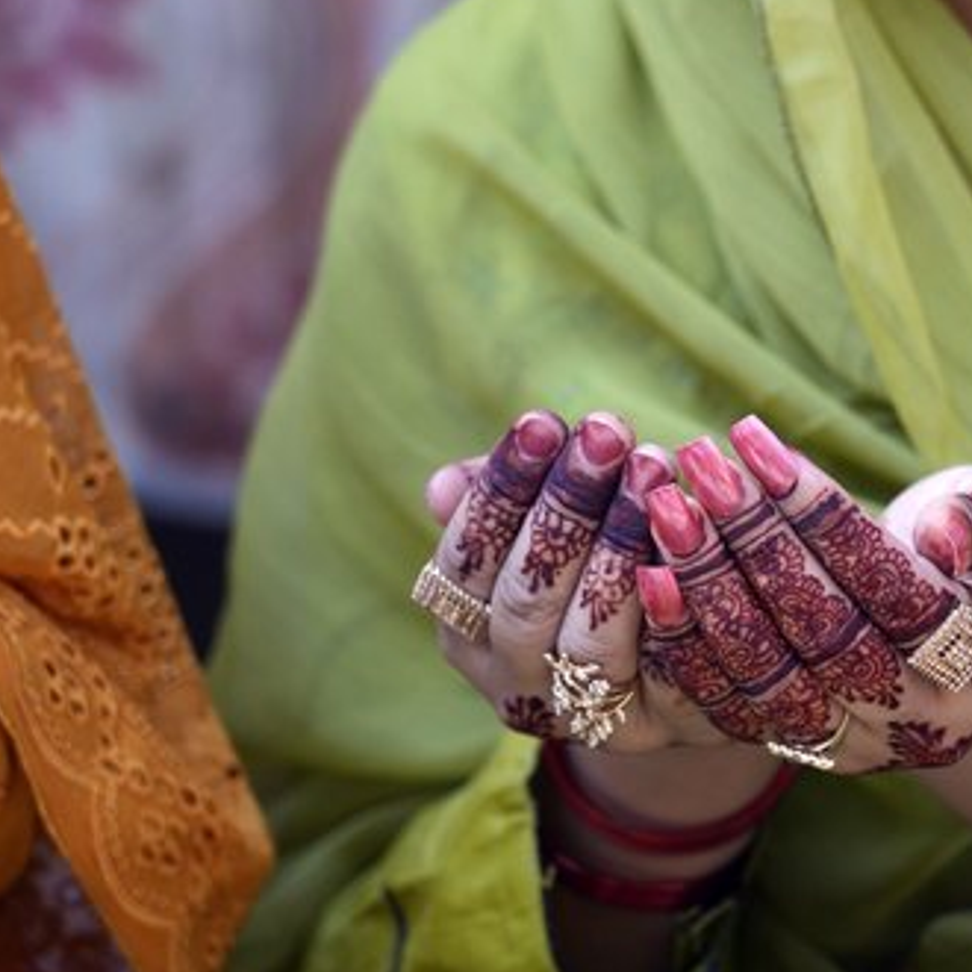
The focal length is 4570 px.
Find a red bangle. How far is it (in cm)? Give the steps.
Position in the image: (649, 835)
Edges: (558, 793), (770, 814)
Span in pixels = sqrt((770 - 558)**2 + (814 - 793)**2) = 213 px
Actual span ~ 6.0 cm
Depth = focal length * actual span / span in pixels = 4570 * 6.0 / 213 = 128.7 cm
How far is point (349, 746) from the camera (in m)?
1.372
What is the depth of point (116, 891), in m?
1.220
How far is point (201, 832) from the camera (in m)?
1.258
